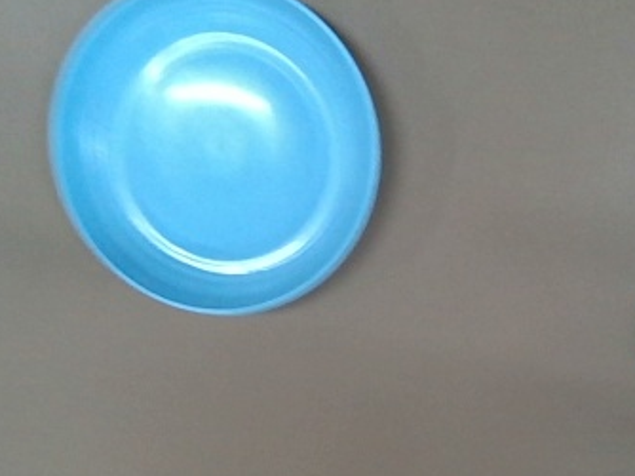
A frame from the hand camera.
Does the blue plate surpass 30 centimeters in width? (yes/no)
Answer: No.
